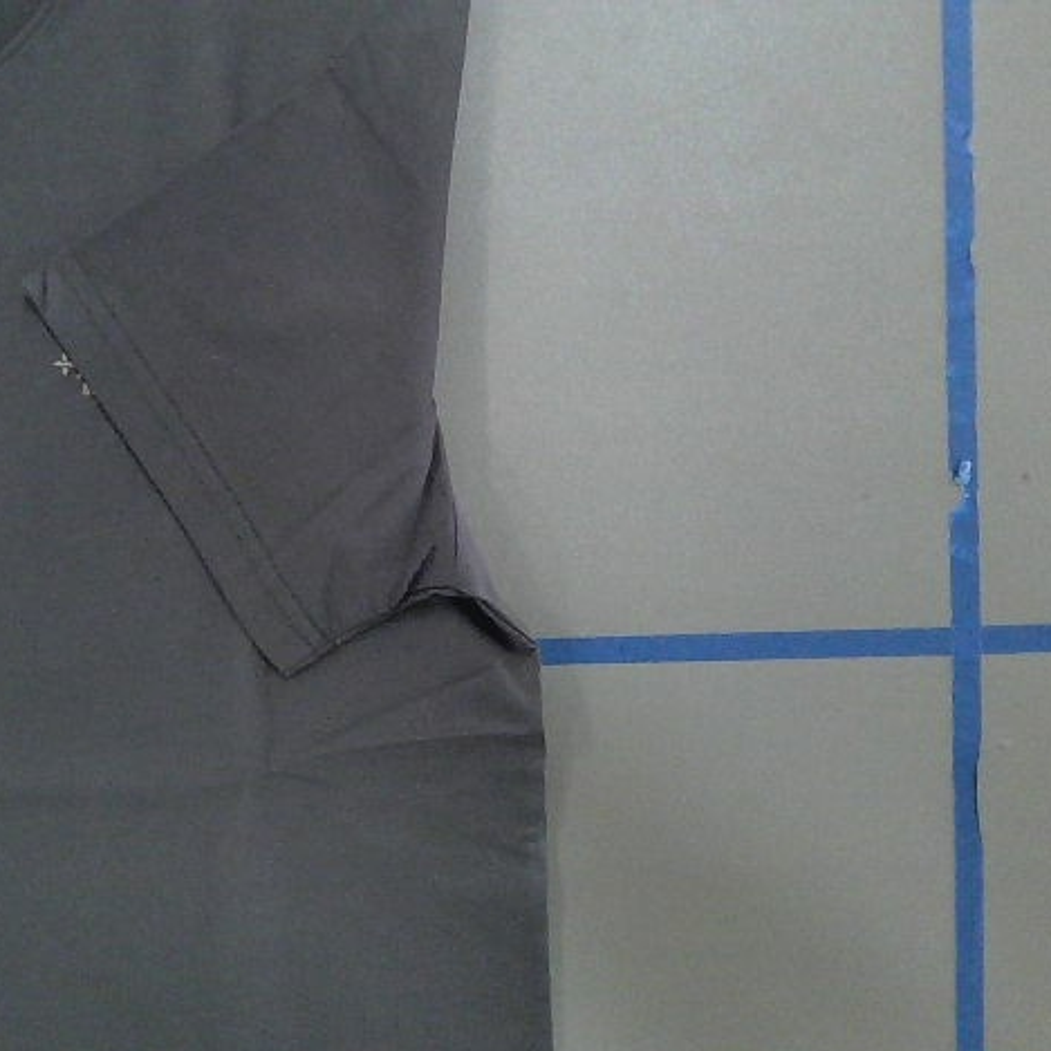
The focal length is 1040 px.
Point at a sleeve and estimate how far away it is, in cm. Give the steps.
Position in the image: (245, 319)
Opposite edges: (243, 123), (300, 669)
Apparent size = √((300 - 243)² + (669 - 123)²) = 549 px
Real size ≈ 19.9 cm
Depth = focal length × real size / apparent size = 1040 × 19.9 / 549 = 37.7 cm
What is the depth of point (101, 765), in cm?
38.3
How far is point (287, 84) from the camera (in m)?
0.373
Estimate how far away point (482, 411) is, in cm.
37.5
